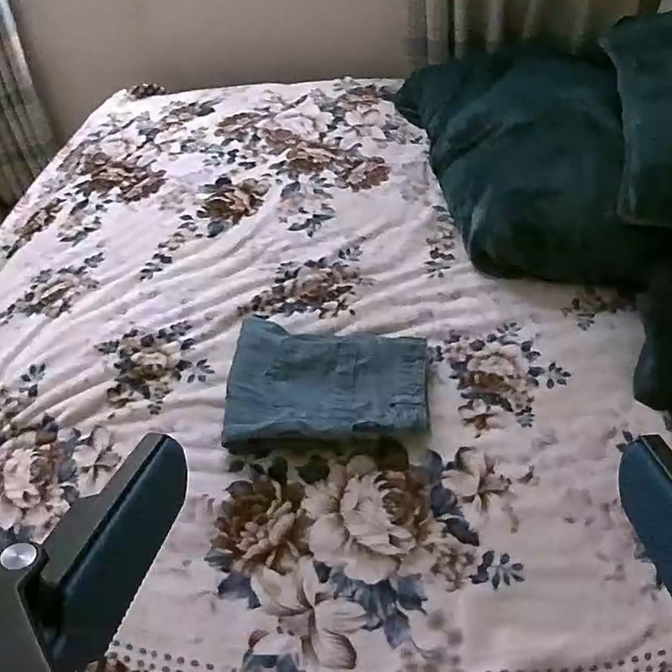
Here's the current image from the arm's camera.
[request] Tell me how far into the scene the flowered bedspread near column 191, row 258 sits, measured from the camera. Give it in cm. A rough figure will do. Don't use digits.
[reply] One hundred fifteen centimetres.
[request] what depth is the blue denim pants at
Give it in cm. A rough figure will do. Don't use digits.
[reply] Eighty-eight centimetres.
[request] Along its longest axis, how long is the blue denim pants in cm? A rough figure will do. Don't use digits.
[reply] Thirty-three centimetres.
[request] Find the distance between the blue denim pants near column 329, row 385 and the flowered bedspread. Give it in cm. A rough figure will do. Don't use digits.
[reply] Forty-nine centimetres.
